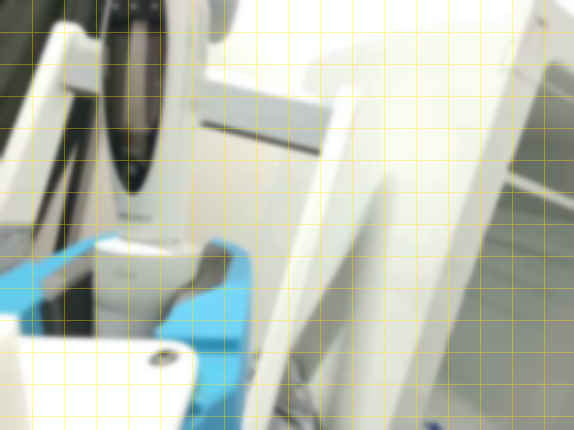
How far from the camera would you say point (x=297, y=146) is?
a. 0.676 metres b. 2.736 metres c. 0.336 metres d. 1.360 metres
c.
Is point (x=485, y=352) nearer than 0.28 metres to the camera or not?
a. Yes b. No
b.
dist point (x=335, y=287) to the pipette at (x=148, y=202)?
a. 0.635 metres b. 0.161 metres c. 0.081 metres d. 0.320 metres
d.
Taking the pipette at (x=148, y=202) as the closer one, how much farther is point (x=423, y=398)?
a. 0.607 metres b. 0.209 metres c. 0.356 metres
b.
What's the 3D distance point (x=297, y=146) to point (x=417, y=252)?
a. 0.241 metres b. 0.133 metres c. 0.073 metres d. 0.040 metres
b.
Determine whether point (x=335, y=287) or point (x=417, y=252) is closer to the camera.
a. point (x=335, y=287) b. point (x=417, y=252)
b.
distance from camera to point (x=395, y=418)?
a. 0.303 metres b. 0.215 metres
a.
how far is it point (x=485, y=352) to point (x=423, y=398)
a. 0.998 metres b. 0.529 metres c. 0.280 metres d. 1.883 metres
c.
